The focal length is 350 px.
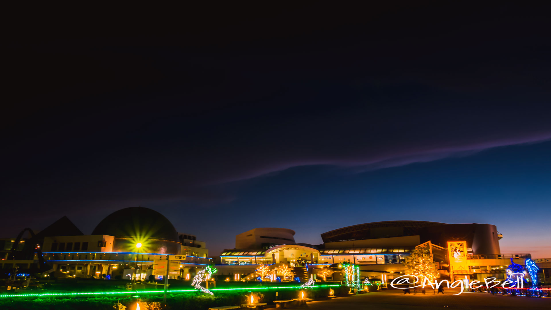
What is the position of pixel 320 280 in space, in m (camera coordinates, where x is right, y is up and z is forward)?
(7.41, -20.81, 57.94)

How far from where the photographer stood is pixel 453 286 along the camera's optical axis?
49094mm

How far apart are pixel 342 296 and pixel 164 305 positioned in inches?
949

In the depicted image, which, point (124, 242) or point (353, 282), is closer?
point (353, 282)

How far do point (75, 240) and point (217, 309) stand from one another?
6380 cm

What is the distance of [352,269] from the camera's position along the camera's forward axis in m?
46.4

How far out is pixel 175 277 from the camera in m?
61.8

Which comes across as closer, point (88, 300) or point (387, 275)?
point (88, 300)

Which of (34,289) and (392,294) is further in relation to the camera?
(392,294)

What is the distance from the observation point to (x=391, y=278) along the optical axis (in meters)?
74.5

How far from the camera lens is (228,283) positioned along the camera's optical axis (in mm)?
35969

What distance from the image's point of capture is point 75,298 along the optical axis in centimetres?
1614

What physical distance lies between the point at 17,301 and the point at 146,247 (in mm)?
62178

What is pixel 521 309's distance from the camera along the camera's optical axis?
23000 mm

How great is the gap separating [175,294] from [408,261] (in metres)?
38.9

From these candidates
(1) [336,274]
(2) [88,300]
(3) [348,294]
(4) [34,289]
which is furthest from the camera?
(1) [336,274]

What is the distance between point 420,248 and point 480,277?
79.7ft

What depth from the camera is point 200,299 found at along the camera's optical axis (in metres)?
20.4

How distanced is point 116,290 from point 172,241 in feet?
171

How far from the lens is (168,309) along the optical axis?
18094 mm

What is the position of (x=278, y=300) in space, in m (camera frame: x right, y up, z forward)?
(0.24, -11.41, 27.38)

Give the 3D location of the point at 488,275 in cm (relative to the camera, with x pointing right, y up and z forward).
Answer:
(3887, -2198, 6353)

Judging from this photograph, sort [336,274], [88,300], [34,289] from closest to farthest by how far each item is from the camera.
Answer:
[88,300] → [34,289] → [336,274]
